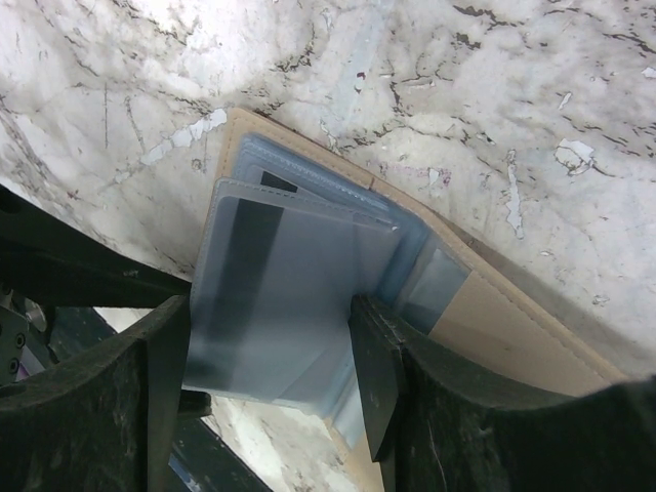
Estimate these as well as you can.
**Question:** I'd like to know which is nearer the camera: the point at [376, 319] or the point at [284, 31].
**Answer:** the point at [376, 319]

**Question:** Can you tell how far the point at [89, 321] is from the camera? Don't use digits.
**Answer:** twenty-nine centimetres

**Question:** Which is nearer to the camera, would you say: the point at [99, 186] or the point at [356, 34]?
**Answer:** the point at [356, 34]

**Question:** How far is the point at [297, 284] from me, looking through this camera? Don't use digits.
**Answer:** fourteen centimetres

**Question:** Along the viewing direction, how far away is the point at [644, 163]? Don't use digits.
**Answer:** ten centimetres

